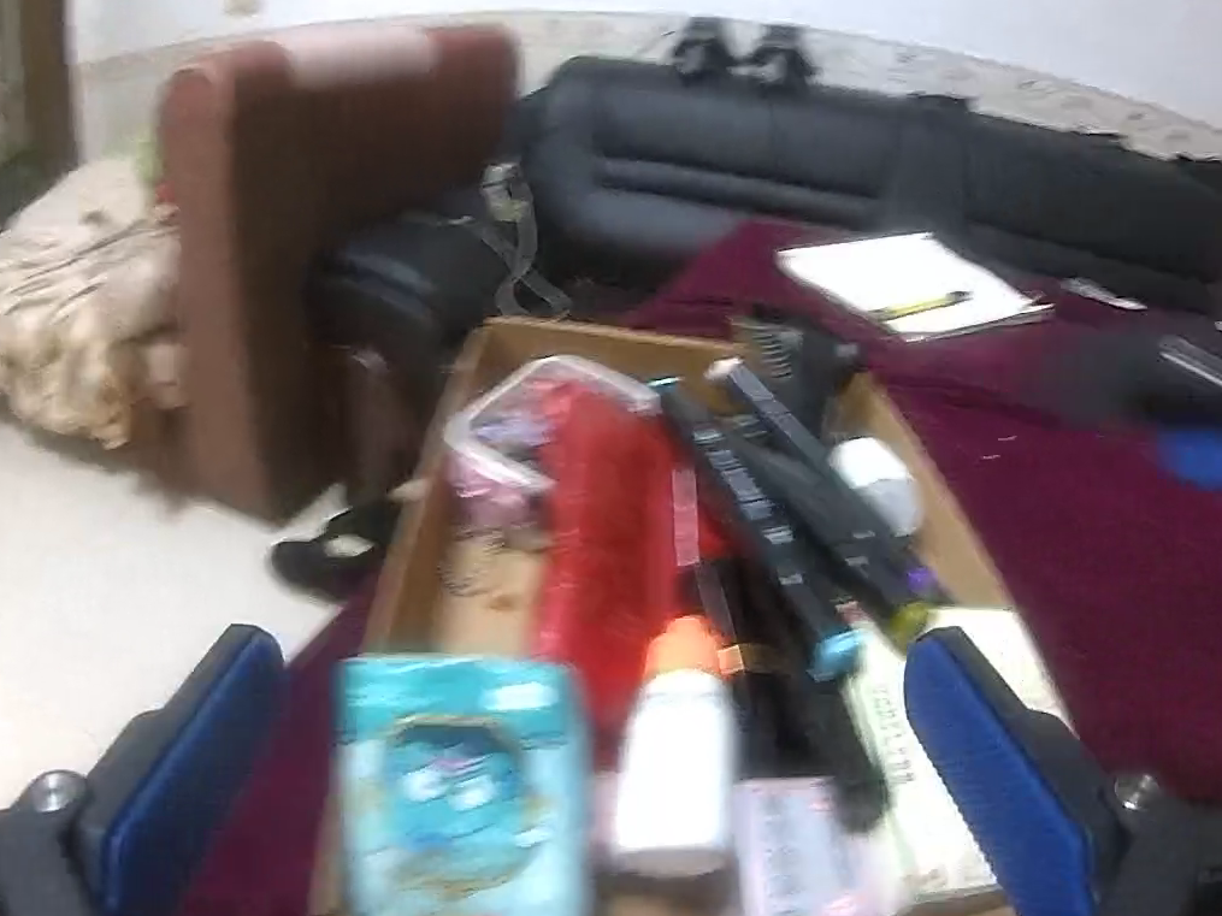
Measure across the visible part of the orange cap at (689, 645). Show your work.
True size: about 2.0 cm
Edges: (647, 648), (721, 644)
Size in pixels = sqrt((721 - 647)^2 + (648 - 644)^2) = 74 px
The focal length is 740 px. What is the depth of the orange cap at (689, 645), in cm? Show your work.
Distance = focal length * true size / size in pixels = 740 * 2.0 / 74 = 20.0 cm
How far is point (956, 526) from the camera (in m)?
0.273
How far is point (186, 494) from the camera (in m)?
1.493
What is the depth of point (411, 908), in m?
0.132
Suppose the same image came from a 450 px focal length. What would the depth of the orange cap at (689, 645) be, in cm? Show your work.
Distance = focal length * true size / size in pixels = 450 * 2.0 / 74 = 12.2 cm
